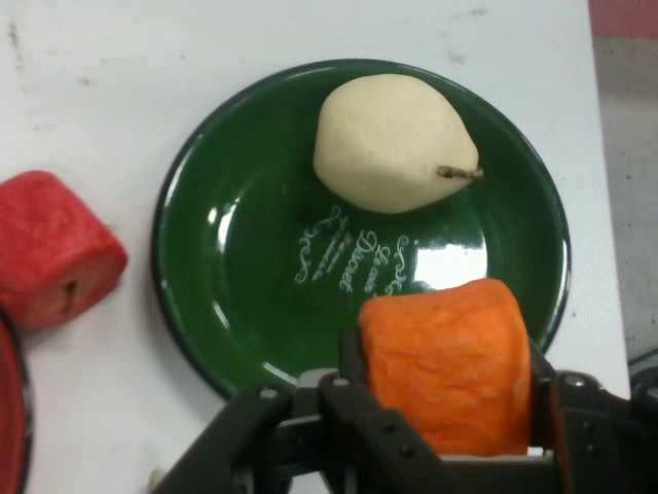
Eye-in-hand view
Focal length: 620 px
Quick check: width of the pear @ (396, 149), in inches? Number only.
3.1
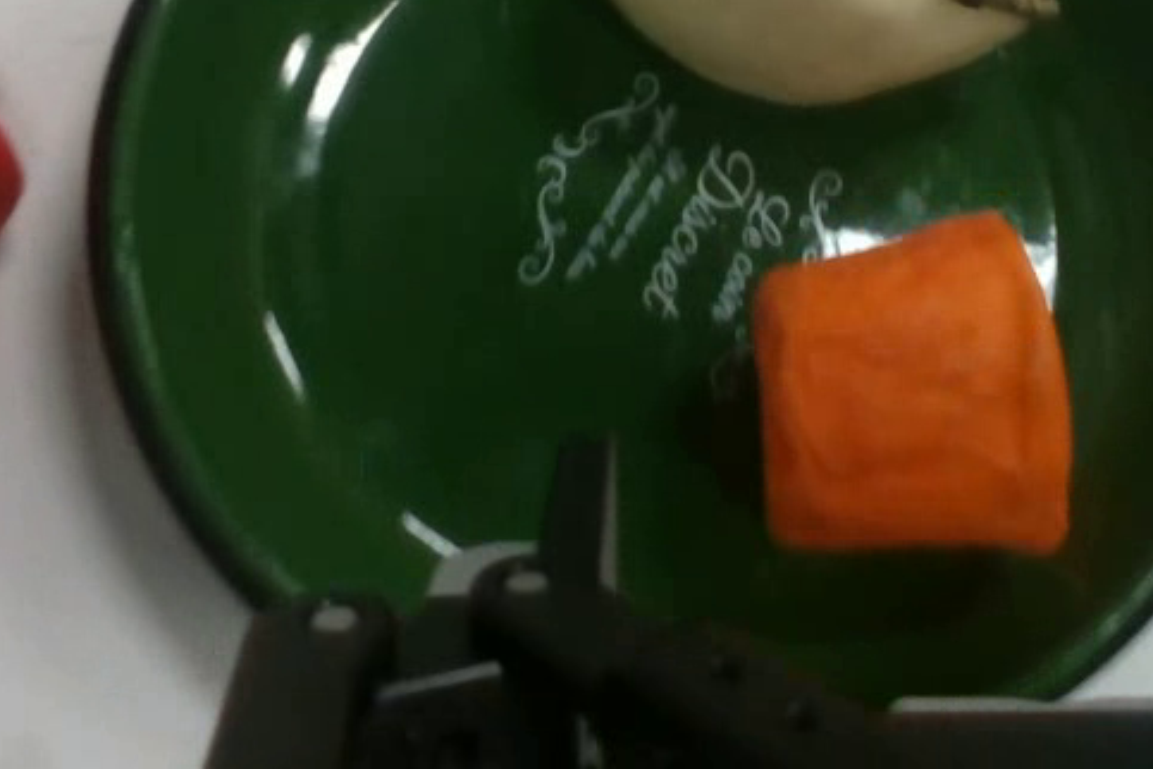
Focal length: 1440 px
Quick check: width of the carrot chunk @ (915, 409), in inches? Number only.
2.0
